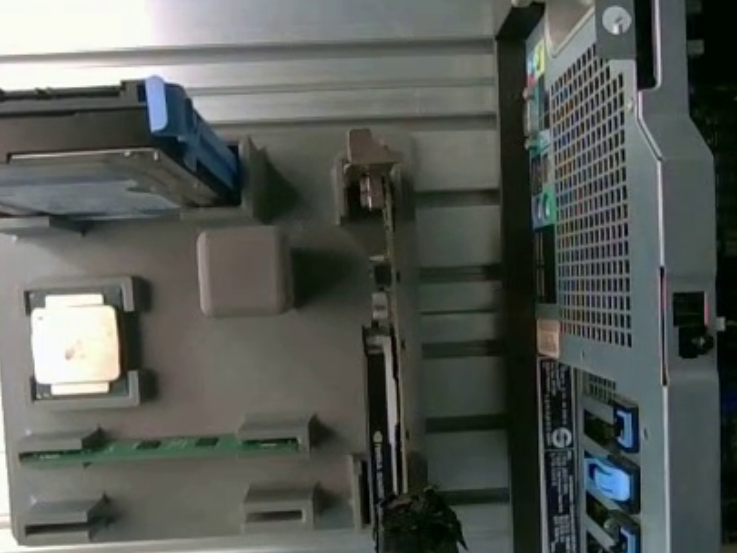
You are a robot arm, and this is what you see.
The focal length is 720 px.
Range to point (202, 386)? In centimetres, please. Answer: About 37.0 centimetres.
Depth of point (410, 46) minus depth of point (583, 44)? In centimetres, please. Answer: About 10.3 centimetres.
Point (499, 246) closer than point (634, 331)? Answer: No.
